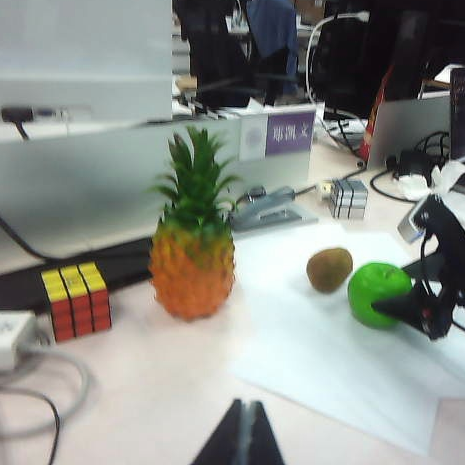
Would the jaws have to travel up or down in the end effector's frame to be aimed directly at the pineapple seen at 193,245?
down
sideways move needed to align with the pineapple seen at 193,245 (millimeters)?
102 millimeters left
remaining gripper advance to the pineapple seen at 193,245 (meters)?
0.358 meters
